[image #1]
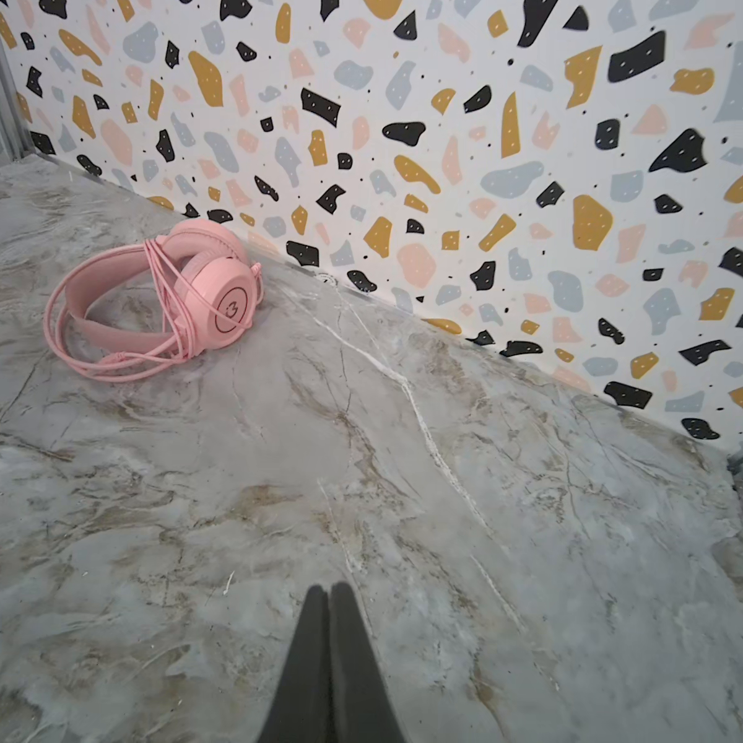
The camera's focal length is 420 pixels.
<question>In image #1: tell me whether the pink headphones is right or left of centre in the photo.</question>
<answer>Left.</answer>
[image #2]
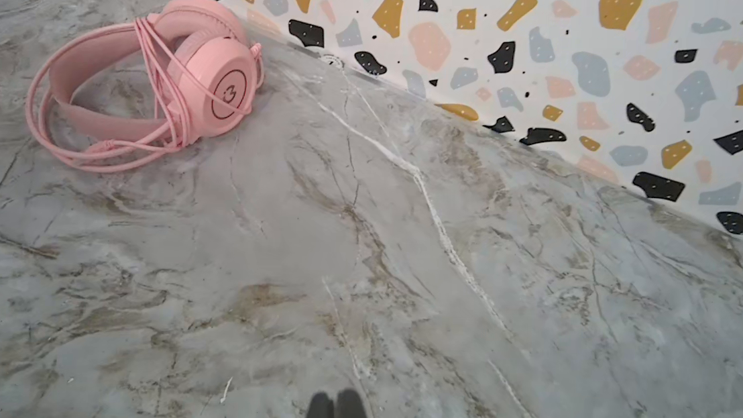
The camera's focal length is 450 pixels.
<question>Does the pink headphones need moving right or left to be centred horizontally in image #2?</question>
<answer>Right.</answer>
